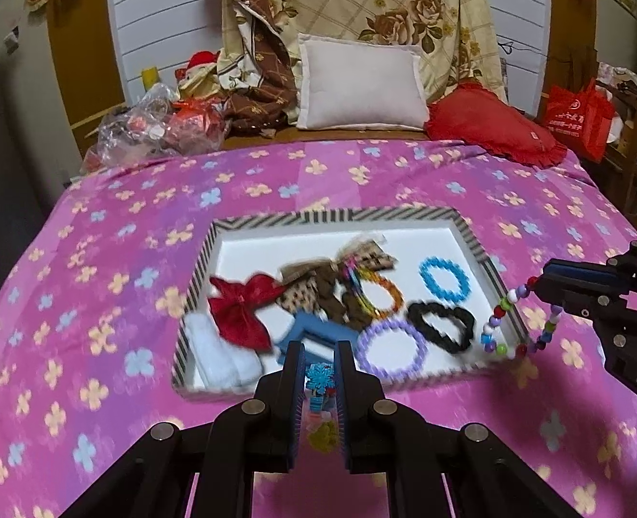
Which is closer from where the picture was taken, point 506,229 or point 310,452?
point 310,452

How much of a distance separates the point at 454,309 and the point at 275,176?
0.39m

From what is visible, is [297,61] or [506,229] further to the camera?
[297,61]

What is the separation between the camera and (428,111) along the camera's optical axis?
80.6cm

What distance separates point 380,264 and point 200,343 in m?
0.21

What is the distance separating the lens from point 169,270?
365mm

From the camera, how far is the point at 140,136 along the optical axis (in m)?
0.72

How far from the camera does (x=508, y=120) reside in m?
0.63

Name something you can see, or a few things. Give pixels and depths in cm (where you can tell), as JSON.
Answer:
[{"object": "red cushion", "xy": [490, 127], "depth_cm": 63.6}, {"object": "multicolour bead bracelet", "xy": [509, 329]}, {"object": "striped-rim white tray", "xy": [205, 267], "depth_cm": 32.8}, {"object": "red bag", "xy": [576, 118]}, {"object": "flower-bead bracelet", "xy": [319, 377]}, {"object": "black scrunchie", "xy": [441, 326], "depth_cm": 28.5}]

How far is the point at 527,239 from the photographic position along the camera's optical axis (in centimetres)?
38.0

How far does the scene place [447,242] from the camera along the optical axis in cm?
37.6

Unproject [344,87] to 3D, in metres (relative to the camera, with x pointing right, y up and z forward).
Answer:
(0.075, 0.516, 0.783)

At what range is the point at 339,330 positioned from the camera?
0.26 m

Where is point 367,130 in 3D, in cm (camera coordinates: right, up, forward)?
(14.1, 37.8, 80.4)

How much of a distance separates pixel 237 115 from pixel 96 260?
57.7 centimetres

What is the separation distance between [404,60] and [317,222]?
0.82 meters

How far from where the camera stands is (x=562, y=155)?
580 millimetres

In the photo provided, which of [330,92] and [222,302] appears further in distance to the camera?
[330,92]
